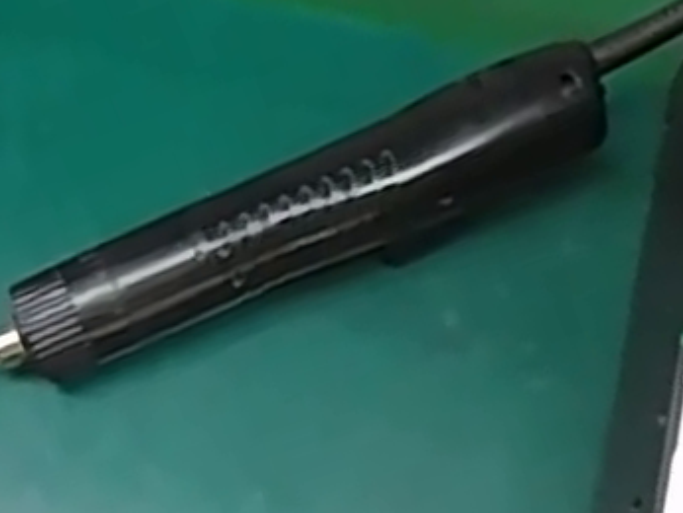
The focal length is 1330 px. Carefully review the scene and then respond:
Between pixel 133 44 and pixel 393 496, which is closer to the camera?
pixel 393 496

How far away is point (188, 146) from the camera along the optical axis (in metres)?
0.453

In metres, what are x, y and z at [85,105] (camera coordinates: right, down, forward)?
(-0.088, -0.052, 0.455)

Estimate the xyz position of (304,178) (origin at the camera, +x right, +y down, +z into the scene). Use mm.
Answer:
(-12, -24, 417)

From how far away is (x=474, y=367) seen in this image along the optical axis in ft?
1.438

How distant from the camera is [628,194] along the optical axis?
466mm

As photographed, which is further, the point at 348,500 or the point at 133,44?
the point at 133,44

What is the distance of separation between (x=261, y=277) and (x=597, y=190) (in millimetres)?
125

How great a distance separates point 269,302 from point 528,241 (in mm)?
90

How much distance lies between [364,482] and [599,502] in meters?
0.072

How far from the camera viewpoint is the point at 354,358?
43.8 cm

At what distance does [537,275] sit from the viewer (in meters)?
0.451

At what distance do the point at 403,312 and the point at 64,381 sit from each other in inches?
4.48

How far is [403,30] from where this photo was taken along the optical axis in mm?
494

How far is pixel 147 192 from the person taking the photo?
1.464 ft

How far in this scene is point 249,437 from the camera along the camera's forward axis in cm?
42.8

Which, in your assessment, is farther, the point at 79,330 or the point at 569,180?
the point at 569,180

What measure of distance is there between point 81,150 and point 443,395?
5.77 inches

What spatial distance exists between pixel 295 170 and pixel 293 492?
4.02 inches

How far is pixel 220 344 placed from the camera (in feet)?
1.435

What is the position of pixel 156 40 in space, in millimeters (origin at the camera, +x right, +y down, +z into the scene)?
(-66, -77, 470)
